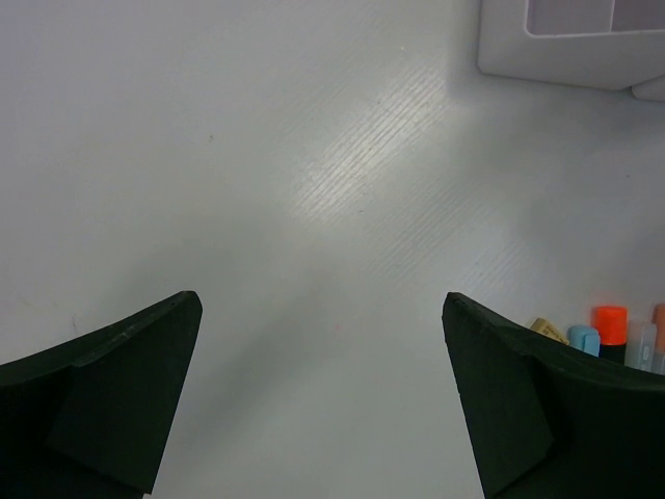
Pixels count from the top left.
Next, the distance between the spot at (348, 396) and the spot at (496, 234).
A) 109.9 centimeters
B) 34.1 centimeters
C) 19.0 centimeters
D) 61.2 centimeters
C) 19.0 centimeters
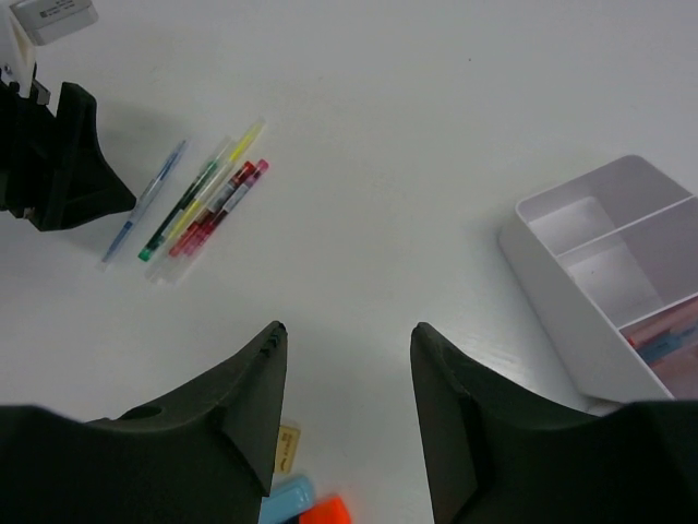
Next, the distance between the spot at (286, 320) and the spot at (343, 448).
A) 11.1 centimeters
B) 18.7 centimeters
A) 11.1 centimeters
